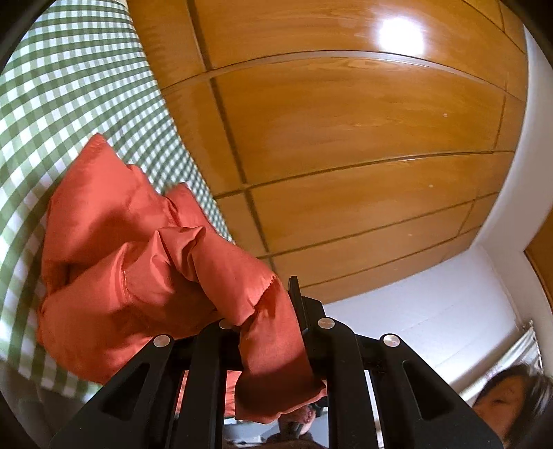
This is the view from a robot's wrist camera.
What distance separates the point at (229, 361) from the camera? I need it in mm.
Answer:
74mm.
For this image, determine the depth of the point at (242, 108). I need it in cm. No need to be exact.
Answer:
51cm.
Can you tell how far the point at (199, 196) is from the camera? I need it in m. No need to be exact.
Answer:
0.59m.
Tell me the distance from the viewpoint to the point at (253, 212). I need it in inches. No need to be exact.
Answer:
31in.
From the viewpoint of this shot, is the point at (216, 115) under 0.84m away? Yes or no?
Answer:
Yes.
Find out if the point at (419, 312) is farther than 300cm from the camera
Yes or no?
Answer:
No.
